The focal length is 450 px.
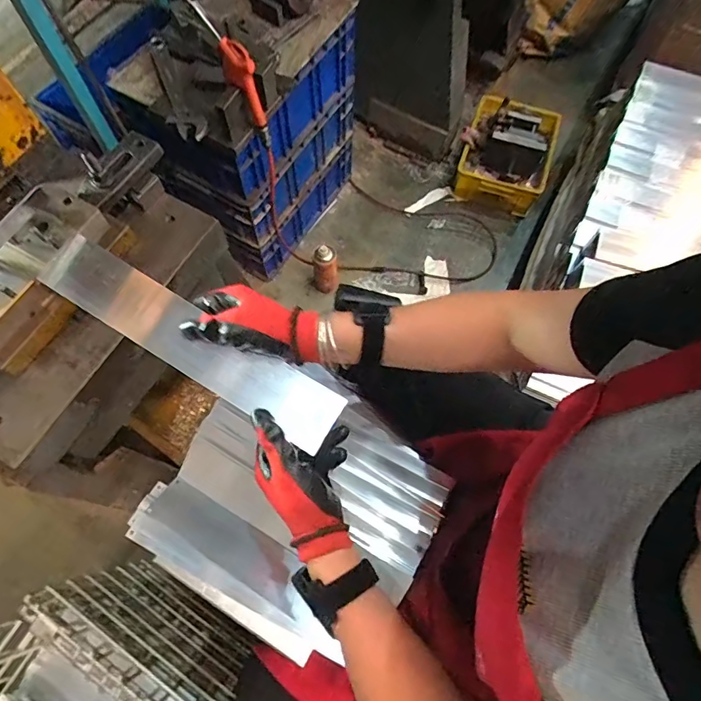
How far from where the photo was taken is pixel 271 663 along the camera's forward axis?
22.15 inches

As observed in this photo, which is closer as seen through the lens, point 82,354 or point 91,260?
point 91,260

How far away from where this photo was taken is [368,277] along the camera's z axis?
1.339 metres

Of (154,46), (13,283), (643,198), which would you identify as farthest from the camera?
(643,198)

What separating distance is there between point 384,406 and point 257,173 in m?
0.641

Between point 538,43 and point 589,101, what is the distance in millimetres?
473

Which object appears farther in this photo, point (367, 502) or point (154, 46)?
point (154, 46)

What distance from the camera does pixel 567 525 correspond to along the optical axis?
277 millimetres

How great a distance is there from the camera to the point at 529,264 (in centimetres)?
126.8

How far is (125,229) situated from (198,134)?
0.376 meters

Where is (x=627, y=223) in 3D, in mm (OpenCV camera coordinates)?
(594, -272, 972)

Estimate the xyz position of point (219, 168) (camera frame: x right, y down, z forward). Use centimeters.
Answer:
(-26.9, -37.6, 93.1)

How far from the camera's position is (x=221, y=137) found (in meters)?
0.811

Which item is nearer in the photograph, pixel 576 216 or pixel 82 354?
pixel 82 354

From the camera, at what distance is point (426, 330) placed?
43.0cm

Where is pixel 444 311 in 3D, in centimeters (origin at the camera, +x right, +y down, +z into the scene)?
(8.9, -3.7, 42.9)

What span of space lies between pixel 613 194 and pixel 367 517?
924 mm

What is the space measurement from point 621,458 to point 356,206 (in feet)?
4.256

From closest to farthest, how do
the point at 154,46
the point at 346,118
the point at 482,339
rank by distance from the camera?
the point at 482,339, the point at 154,46, the point at 346,118

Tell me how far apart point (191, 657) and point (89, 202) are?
0.693 m

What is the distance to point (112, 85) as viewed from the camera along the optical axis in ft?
2.964

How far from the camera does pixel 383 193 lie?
4.832ft

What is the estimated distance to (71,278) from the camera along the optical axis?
0.452 metres
